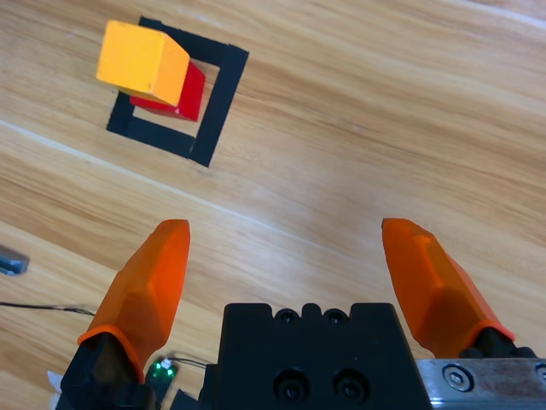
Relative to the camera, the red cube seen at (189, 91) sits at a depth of 0.26 m.
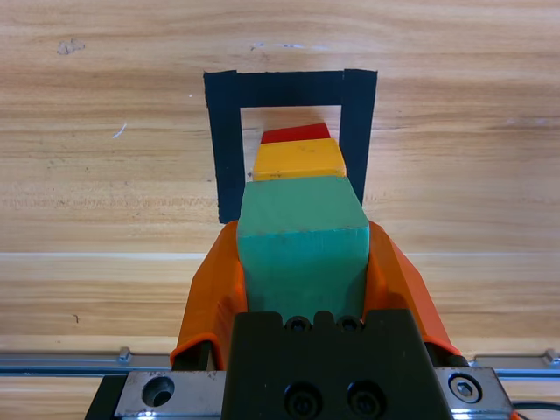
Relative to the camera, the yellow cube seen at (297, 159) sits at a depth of 0.15 m.
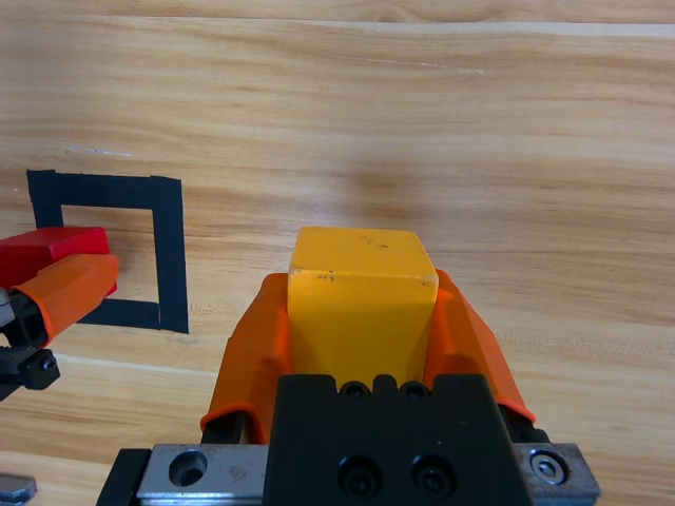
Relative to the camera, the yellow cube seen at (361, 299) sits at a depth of 0.12 m.
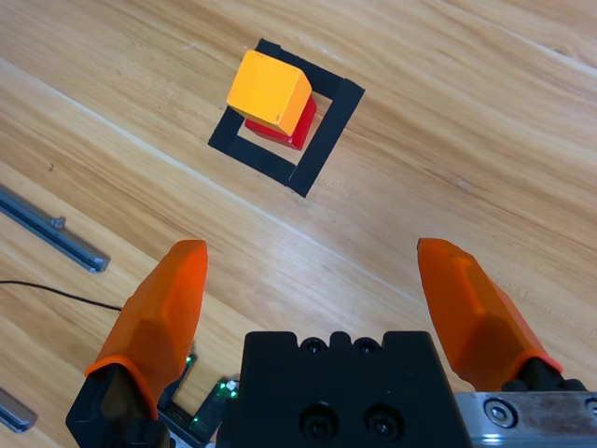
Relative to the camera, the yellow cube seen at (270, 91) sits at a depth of 0.24 m.
